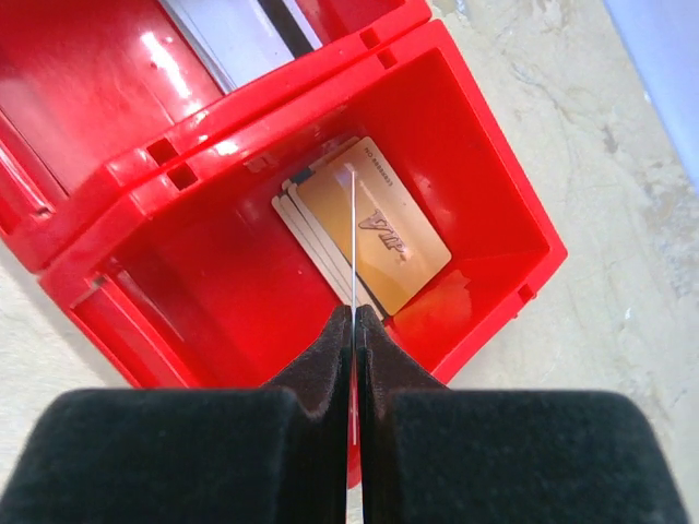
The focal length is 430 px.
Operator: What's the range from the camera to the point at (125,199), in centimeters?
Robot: The depth is 12.7 centimeters.
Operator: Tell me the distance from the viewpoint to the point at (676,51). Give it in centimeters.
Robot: 35.3 centimeters from the camera.
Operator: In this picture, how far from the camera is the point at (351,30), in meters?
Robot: The depth is 0.228 meters.
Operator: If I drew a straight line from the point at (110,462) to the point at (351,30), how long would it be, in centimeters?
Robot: 24.3 centimeters
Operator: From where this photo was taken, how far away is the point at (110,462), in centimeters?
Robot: Looks like 3.1 centimeters.
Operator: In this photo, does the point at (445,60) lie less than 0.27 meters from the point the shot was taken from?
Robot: yep
